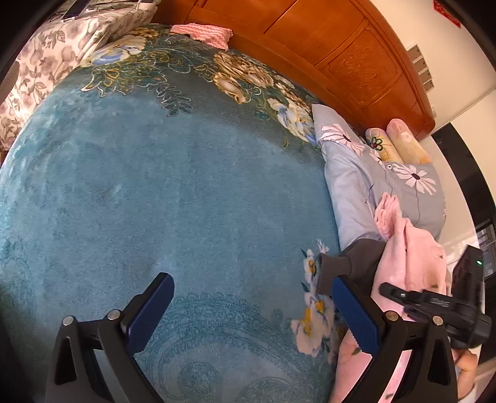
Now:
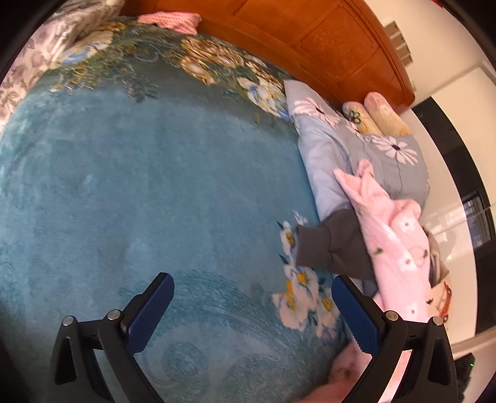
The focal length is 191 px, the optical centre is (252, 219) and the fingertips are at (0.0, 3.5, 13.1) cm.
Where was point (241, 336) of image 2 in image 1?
[258, 359]
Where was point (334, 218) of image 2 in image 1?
[355, 248]
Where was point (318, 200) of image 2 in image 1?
[341, 229]
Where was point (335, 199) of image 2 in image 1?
[357, 229]
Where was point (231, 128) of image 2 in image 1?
[261, 151]
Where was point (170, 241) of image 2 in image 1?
[198, 262]
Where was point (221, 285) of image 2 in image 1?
[243, 309]
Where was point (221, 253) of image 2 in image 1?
[246, 277]
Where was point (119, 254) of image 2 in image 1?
[144, 270]
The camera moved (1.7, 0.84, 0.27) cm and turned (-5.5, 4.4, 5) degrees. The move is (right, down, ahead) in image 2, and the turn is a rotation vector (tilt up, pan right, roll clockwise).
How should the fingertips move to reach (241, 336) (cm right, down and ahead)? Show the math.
In image 1: (258, 359)
Lens distortion: too large to triangulate
Depth ≈ 17.9 cm
Right of the camera ≈ -1.1 cm
Down from the camera ≈ 12.7 cm
From the fingertips = (right, down, depth) - fingertips = (-1.1, 12.7, 17.9) - (0.0, 3.5, 13.1) = (-1.1, 9.2, 4.8) cm
Between the fingers? no
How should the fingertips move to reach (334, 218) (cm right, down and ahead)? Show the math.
In image 1: (355, 248)
Lens distortion: too large to triangulate
Depth ≈ 28.4 cm
Right of the camera ≈ 13.1 cm
Down from the camera ≈ -0.1 cm
From the fingertips = (right, down, depth) - fingertips = (13.1, -0.1, 28.4) - (0.0, 3.5, 13.1) = (13.1, -3.6, 15.3) cm
Between the fingers? no
